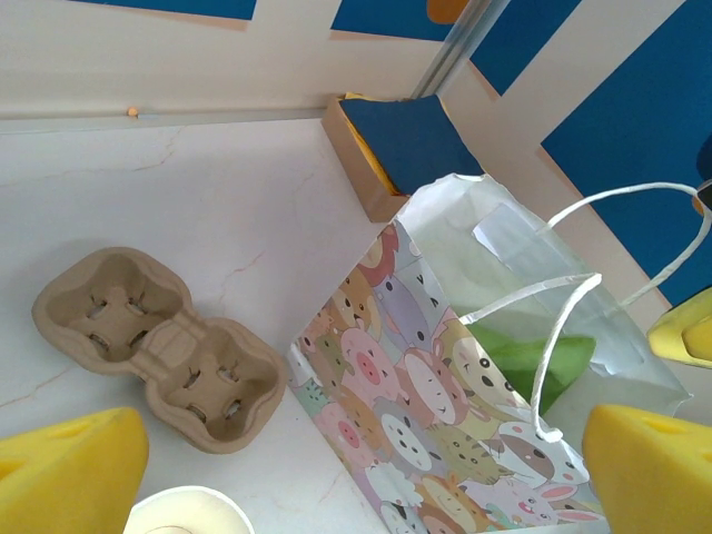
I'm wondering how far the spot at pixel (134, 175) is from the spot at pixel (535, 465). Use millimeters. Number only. 498
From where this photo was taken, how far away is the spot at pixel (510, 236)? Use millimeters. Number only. 340
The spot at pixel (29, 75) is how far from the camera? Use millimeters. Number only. 468
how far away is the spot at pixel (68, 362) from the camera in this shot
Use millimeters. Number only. 379
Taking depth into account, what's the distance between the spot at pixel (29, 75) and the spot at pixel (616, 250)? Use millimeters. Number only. 803
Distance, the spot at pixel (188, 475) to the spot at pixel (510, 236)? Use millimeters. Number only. 335
